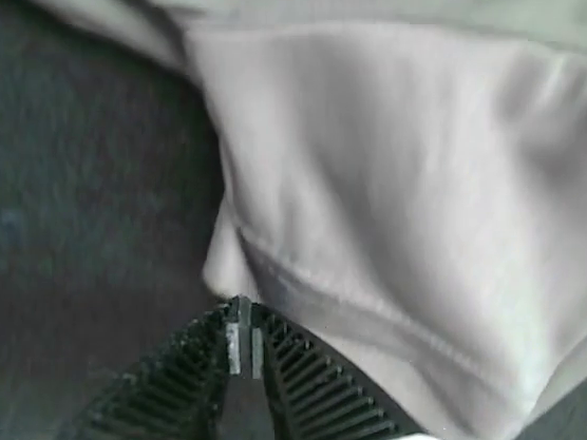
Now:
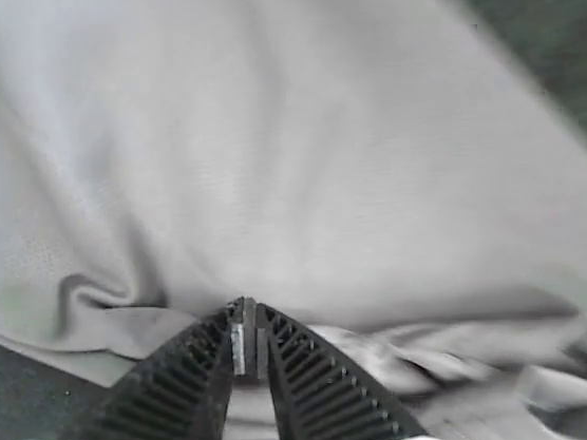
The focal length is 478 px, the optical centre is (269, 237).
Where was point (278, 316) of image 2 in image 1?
moved
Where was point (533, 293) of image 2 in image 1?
out of view
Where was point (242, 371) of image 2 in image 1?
moved
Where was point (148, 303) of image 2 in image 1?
out of view
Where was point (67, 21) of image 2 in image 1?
out of view
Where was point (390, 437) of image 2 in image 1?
on the gripper
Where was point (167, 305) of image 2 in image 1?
out of view
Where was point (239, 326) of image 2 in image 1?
moved
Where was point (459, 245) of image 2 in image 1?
out of view
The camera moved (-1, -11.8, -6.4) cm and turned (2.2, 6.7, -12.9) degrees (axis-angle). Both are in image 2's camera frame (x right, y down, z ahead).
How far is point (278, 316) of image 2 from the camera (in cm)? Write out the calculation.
Match in image 1: it moved, so can't triangulate
Depth ≈ 12.2 cm
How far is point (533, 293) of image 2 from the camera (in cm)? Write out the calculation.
Match in image 1: out of view, so can't triangulate
Depth ≈ 14.2 cm
